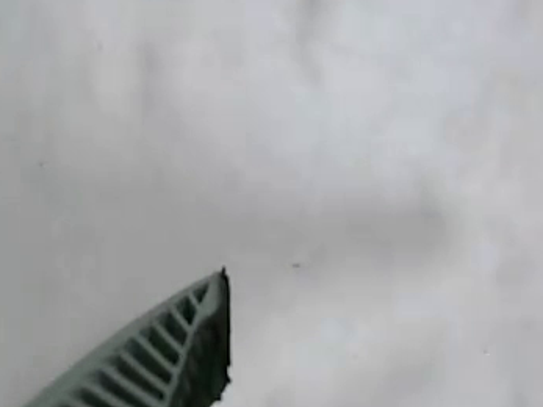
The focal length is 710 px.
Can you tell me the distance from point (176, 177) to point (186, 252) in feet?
0.051

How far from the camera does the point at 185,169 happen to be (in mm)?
141

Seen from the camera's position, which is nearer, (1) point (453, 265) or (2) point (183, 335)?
(2) point (183, 335)

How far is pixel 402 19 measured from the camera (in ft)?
0.436

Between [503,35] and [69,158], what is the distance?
0.288ft

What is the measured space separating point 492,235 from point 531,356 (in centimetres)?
2.4

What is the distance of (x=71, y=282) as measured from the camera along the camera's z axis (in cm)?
14.8

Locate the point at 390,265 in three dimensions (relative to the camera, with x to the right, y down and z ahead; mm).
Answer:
(23, 12, 140)

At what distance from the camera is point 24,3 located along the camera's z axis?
140mm

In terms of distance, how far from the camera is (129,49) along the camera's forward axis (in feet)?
0.458

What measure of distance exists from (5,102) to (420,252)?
0.088 m

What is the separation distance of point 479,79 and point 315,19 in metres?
0.033

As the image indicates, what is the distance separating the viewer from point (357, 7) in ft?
0.438

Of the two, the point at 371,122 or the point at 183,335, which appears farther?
the point at 371,122

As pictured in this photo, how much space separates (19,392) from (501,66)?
118 mm

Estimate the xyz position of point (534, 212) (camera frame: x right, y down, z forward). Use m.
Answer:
(0.049, 0.002, 0.136)

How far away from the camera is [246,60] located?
0.138m

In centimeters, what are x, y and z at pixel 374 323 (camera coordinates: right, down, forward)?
(2.0, 2.3, 14.2)

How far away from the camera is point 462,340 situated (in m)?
0.140

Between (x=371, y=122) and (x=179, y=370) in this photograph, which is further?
(x=371, y=122)

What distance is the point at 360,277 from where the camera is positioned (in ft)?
0.463
